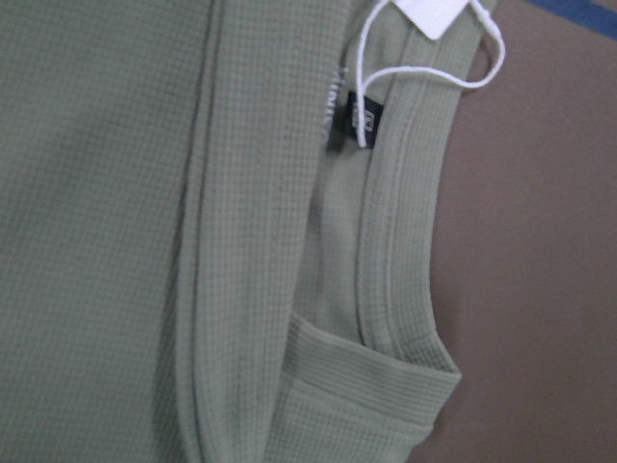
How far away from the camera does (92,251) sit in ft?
0.412

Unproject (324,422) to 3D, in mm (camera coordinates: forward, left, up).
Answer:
(144, -5, -62)

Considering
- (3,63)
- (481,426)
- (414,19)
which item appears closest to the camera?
(3,63)

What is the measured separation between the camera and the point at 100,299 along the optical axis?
0.127 metres

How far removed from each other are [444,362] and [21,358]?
0.131 meters

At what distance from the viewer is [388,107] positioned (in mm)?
146

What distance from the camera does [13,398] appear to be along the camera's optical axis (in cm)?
12.3

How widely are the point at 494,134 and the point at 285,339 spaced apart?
0.101 m

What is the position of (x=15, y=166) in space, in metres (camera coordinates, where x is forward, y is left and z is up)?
(0.119, 0.079, 0.017)

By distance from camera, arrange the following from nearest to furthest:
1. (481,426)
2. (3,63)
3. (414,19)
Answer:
(3,63) < (414,19) < (481,426)

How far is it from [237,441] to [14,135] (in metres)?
0.108

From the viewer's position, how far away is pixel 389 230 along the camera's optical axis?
0.487 ft

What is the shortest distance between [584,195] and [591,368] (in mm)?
69

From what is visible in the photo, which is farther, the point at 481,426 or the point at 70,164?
the point at 481,426

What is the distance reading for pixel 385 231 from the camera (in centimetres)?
14.8

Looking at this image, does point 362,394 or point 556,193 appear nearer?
point 362,394

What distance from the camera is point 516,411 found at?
0.556 ft

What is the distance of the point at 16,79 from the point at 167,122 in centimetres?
3.9

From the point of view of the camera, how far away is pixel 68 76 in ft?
0.396

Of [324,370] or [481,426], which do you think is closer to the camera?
[324,370]

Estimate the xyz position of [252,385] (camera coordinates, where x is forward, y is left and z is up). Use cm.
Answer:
(13.6, 1.8, -4.7)

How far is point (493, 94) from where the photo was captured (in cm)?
15.7

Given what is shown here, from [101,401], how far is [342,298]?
78 mm
